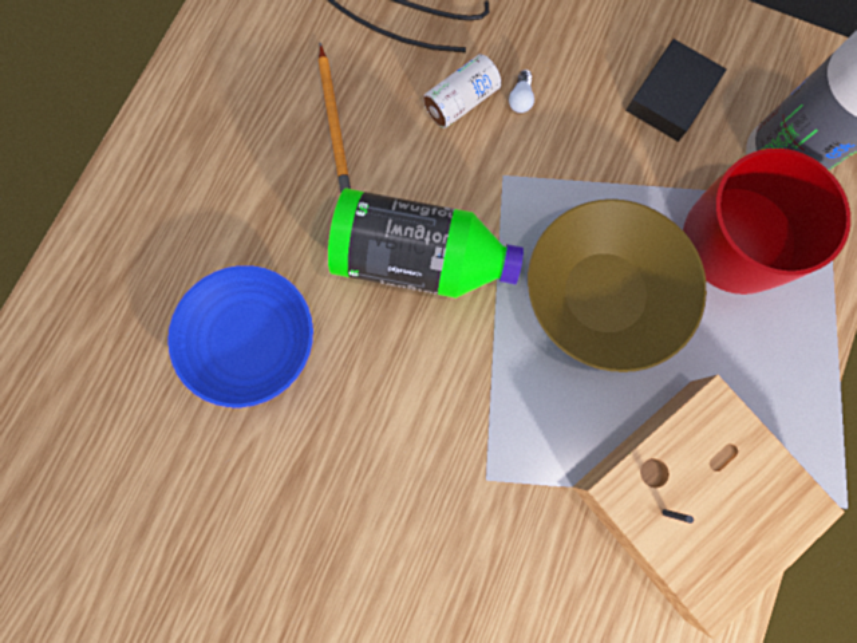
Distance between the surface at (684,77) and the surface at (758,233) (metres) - 0.149 metres
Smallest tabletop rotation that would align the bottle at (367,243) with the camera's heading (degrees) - 81°
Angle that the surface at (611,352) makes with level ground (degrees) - 40°
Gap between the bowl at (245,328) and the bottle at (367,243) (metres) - 0.029 metres
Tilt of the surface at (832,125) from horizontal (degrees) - 90°
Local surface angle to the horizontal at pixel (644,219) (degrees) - 44°
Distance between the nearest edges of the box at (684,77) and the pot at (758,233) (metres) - 0.051 metres
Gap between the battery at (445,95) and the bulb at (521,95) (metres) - 0.011 metres
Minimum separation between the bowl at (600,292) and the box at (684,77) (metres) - 0.089 metres
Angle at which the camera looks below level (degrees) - 78°
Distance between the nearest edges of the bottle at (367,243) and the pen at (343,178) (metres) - 0.021 metres
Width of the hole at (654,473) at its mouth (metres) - 0.021 metres
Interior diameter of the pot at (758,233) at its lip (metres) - 0.094 metres
